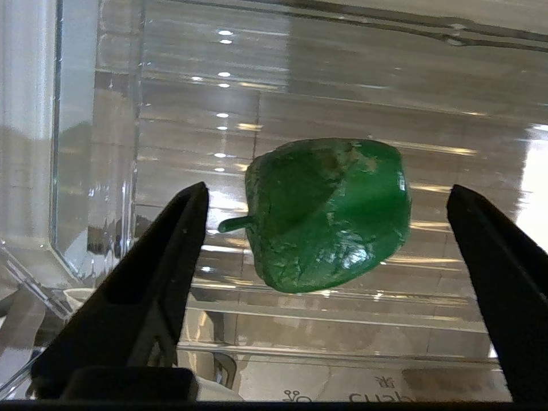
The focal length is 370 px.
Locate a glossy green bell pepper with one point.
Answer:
(329, 214)

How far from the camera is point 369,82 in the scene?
0.827 feet

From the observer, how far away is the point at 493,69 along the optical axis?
0.25 m

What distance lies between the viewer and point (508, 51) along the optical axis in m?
0.24

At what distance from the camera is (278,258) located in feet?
0.49
